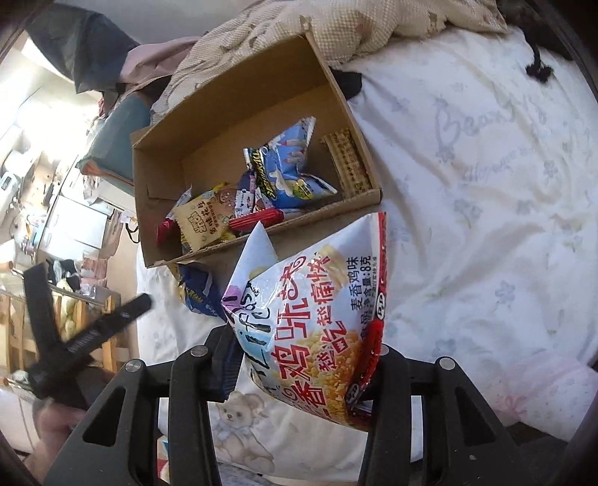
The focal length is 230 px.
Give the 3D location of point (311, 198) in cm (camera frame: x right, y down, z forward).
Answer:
(2.1, -4.8, 21.7)

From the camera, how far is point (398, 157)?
22.3cm

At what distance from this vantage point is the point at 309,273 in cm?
7.6

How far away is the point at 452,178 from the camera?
18.4 cm

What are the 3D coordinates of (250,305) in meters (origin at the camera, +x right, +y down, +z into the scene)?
(-0.015, 0.022, 0.084)

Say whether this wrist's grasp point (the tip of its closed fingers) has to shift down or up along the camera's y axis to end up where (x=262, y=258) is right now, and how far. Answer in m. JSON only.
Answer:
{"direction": "up", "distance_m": 0.032}

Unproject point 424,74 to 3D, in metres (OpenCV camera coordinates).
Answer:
(0.206, -0.266, 0.229)

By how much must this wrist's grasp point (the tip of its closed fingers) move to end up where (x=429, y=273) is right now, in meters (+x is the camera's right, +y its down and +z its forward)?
(0.122, -0.014, 0.046)

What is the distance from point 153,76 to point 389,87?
929 mm

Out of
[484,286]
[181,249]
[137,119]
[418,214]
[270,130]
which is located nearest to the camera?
[484,286]

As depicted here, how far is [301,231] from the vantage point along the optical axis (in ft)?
0.85

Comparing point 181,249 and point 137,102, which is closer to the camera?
point 181,249

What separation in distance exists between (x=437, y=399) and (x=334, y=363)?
0.04 m

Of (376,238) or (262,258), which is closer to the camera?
(376,238)

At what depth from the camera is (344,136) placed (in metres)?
0.23

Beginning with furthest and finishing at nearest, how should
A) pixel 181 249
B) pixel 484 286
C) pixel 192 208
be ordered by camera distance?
pixel 181 249, pixel 192 208, pixel 484 286

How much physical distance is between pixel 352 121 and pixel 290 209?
10.9cm

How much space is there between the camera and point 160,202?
0.962ft

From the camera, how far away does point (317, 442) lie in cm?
16.7

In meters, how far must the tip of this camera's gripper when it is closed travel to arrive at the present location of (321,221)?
0.14

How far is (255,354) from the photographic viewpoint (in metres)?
0.08

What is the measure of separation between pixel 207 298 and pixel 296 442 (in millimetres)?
192

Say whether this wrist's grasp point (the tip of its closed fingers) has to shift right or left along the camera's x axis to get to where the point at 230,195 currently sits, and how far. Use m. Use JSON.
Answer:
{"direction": "left", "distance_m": 0.074}

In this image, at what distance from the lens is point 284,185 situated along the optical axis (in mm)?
219

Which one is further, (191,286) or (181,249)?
(181,249)

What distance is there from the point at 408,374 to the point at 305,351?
36 millimetres

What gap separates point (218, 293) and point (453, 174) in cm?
30.5
